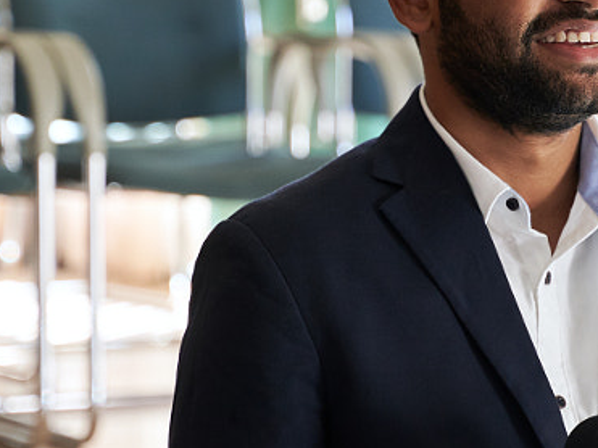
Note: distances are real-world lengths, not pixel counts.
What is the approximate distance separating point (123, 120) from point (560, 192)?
2.53 m

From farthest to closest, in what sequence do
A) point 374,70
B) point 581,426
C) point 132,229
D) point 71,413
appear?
point 132,229 > point 374,70 > point 71,413 > point 581,426

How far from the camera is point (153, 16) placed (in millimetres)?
3727

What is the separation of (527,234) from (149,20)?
261 cm

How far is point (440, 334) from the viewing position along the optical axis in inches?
43.9

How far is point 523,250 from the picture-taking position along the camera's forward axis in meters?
1.20

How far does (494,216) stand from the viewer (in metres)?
1.18

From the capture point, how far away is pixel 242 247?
3.67ft

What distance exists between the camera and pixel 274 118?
3820 mm

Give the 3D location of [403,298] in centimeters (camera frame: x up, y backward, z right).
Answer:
(-5, -112, 7)

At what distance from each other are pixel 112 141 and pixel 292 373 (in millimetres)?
2549

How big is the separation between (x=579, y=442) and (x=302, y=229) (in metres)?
0.24

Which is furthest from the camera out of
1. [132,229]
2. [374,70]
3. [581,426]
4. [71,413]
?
[132,229]

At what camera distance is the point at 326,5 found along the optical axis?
5460mm

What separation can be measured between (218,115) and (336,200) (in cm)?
267

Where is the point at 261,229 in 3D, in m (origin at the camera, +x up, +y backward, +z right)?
(0.00, -1.13, -0.02)

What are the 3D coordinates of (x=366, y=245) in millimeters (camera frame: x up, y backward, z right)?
(-14, -1131, 44)

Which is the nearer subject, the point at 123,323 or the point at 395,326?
the point at 395,326

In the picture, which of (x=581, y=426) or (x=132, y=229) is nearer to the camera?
(x=581, y=426)

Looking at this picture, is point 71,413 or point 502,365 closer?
point 502,365

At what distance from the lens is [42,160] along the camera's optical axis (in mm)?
2910

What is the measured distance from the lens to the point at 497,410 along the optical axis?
1.11 meters

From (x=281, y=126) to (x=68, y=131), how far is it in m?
0.57
